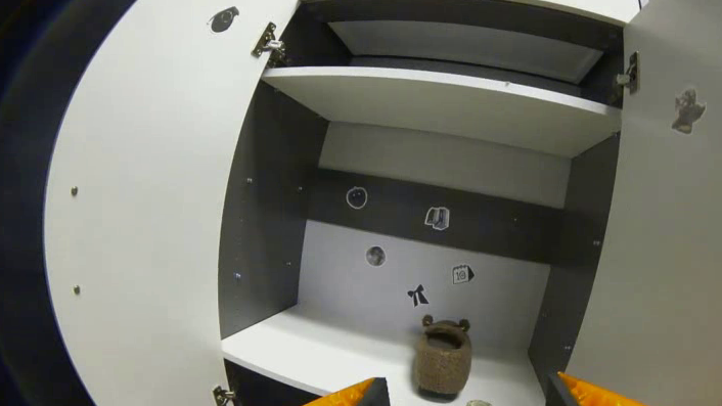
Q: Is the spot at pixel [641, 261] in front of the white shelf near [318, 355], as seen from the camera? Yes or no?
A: Yes
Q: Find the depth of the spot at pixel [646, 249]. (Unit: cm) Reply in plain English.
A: Looking through the camera, the spot at pixel [646, 249] is about 18.8 centimeters away.
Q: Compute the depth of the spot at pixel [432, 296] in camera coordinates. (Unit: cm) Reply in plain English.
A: The distance from the camera to the spot at pixel [432, 296] is 59.5 centimeters.
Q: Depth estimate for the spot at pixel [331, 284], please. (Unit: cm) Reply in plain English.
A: Measured from the camera, the spot at pixel [331, 284] is 66.5 centimeters away.
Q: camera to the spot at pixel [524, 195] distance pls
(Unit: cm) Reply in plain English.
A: The spot at pixel [524, 195] has a depth from the camera of 55.5 centimeters.
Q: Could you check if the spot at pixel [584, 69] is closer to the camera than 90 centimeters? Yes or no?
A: Yes
